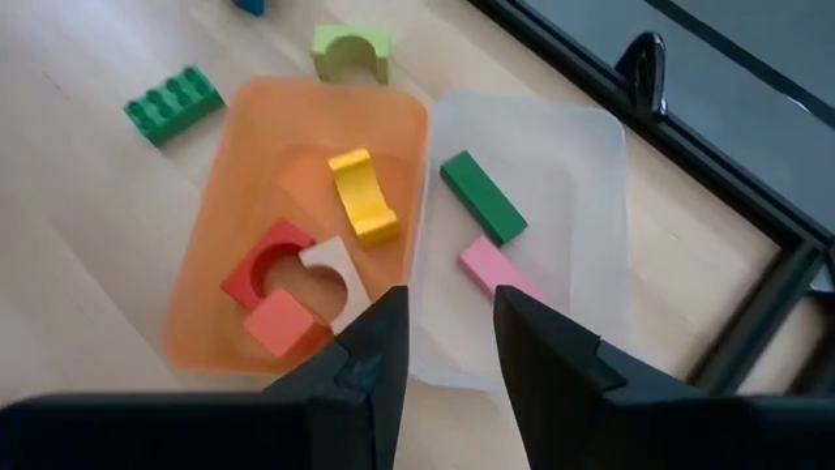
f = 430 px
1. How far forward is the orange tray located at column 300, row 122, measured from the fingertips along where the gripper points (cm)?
Approx. 23.2 cm.
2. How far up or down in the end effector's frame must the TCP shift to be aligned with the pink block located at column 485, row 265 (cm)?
7.1 cm down.
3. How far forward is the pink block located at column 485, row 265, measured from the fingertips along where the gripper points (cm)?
Approx. 17.9 cm.
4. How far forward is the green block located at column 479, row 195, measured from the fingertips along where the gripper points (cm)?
Approx. 21.3 cm.
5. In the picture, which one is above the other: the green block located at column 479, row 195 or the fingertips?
The green block located at column 479, row 195.
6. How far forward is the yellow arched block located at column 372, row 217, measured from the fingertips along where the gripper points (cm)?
Approx. 18.3 cm.
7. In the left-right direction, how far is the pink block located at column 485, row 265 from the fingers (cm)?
3.7 cm right.
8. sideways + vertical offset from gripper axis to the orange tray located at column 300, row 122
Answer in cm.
10.0 cm left, then 2.3 cm up.
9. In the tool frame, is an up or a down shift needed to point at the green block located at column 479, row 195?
Down.
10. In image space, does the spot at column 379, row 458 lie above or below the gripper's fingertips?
Below.
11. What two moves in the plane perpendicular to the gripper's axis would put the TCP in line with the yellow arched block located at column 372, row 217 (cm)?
4.3 cm left, then 3.6 cm down.
